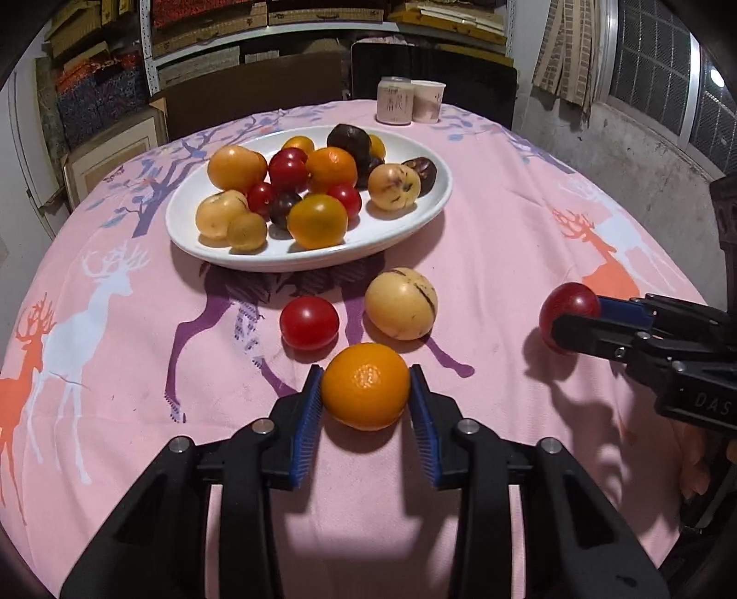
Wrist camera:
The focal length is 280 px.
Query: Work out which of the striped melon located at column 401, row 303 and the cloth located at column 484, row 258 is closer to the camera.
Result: The striped melon.
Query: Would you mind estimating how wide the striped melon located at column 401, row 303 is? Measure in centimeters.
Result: 3.9 cm.
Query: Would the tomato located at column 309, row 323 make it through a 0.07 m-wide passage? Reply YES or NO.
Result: YES.
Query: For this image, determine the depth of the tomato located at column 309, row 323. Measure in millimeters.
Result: 137 mm.
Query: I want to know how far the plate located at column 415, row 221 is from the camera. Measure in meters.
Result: 0.165 m.
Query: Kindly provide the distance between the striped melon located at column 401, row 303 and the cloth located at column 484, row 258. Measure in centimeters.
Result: 10.1 cm.
